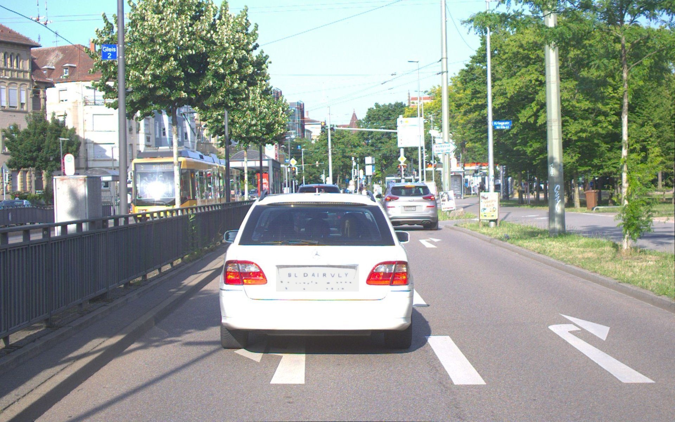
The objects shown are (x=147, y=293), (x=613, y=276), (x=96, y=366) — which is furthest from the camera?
(x=613, y=276)

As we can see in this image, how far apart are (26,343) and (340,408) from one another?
320cm

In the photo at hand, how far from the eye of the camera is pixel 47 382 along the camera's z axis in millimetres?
8875

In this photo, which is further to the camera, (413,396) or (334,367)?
(334,367)

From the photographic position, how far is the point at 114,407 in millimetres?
8642

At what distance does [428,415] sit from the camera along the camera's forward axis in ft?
27.5

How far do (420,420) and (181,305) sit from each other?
6900 mm

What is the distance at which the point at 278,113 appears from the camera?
42.6 metres

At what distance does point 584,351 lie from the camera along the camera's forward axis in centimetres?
1129

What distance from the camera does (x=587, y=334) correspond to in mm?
12576

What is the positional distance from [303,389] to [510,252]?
1756cm

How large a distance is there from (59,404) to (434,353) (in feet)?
13.4

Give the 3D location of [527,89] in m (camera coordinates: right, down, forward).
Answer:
(9.05, -5.51, 56.79)

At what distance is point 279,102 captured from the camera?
43524 mm

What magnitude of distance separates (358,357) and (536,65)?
4818 centimetres

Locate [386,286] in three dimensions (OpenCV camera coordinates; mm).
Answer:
(435, 666, 10150)

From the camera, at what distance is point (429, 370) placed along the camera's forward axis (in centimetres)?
1023

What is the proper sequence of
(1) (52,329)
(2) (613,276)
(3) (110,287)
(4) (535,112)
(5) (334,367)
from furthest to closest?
(4) (535,112) > (2) (613,276) > (3) (110,287) > (1) (52,329) > (5) (334,367)

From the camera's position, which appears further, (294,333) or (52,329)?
(52,329)

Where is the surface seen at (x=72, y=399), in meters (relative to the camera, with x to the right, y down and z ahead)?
(-1.92, 1.40, 8.81)

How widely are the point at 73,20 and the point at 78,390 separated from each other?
74.6ft

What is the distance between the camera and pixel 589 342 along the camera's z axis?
475 inches
